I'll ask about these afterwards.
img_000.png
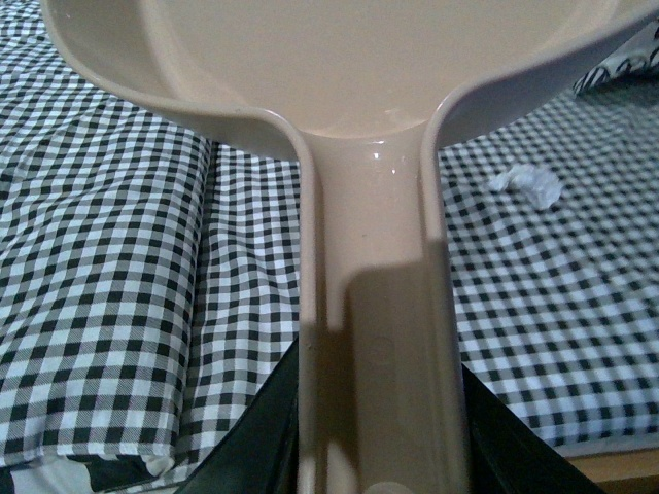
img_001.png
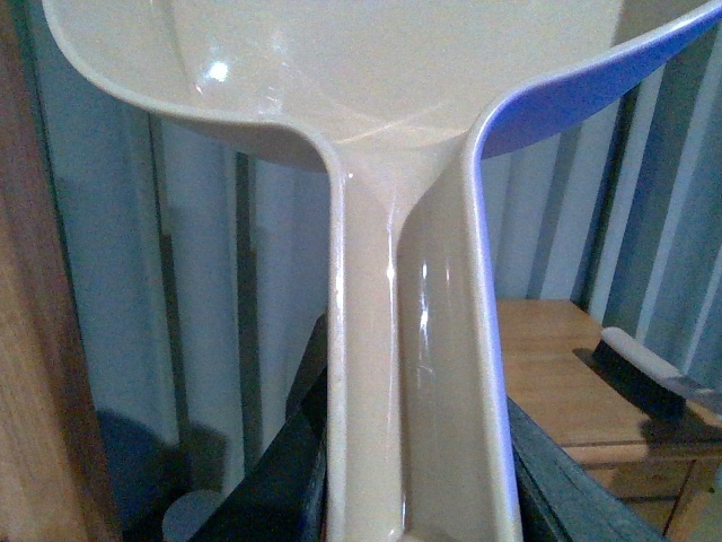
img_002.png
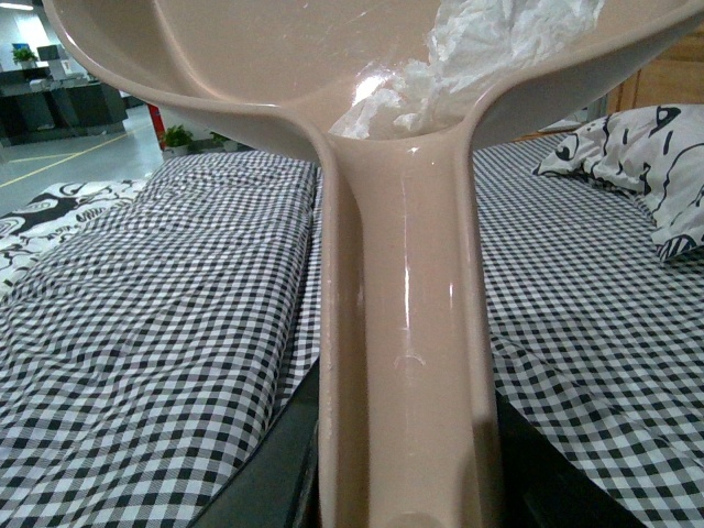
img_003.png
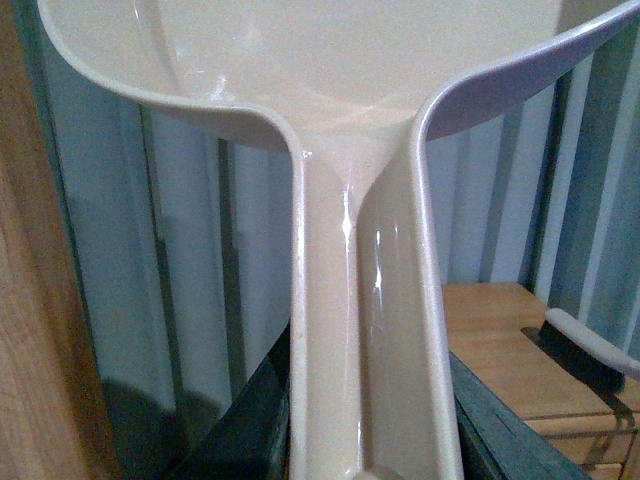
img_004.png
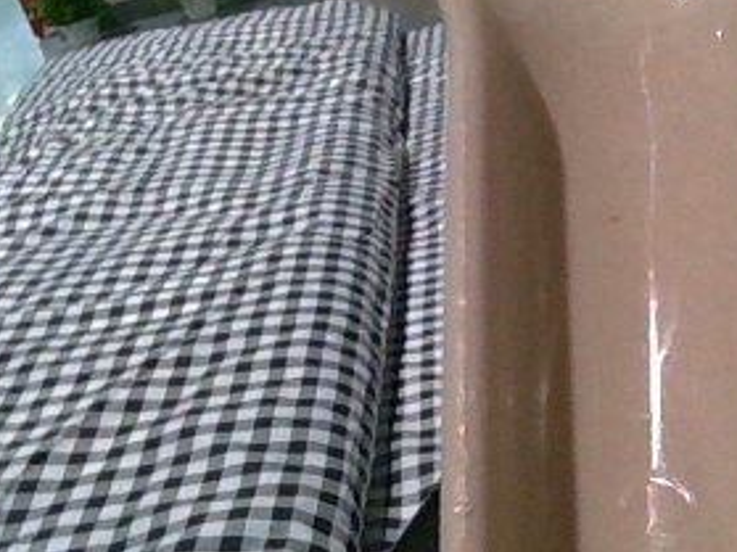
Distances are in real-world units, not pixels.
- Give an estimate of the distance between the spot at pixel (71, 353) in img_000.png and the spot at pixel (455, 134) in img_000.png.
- 308 millimetres
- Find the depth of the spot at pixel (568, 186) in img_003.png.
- 813 millimetres
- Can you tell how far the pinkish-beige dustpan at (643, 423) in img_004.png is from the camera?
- 83 millimetres
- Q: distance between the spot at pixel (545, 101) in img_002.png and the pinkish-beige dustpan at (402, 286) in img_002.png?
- 51 millimetres
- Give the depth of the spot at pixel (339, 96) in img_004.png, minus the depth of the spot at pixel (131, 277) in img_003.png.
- 339 millimetres
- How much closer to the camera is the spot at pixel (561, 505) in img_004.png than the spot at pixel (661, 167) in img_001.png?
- 704 millimetres
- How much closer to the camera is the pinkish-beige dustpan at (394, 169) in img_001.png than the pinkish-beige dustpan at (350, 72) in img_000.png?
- 61 millimetres
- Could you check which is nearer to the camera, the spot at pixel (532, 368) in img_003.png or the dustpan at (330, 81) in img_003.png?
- the dustpan at (330, 81) in img_003.png
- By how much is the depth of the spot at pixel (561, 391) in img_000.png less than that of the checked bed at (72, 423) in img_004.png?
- 295 millimetres
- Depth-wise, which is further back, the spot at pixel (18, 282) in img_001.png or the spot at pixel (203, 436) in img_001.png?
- the spot at pixel (203, 436) in img_001.png
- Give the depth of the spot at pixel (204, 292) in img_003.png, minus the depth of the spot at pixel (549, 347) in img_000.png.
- 401 millimetres
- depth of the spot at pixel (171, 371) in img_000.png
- 315 millimetres
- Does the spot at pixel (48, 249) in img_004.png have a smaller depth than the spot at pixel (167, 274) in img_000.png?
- no
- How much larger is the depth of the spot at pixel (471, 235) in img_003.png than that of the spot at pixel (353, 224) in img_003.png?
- 785 millimetres
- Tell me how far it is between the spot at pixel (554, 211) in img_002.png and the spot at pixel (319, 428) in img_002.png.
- 1036 millimetres
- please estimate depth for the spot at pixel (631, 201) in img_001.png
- 819 millimetres
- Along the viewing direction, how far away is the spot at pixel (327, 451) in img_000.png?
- 76 millimetres
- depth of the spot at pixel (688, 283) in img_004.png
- 84 millimetres
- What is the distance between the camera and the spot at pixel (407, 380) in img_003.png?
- 74 millimetres
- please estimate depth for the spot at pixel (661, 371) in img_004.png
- 84 millimetres
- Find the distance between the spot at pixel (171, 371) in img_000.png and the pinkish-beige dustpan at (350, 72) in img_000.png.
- 258 millimetres
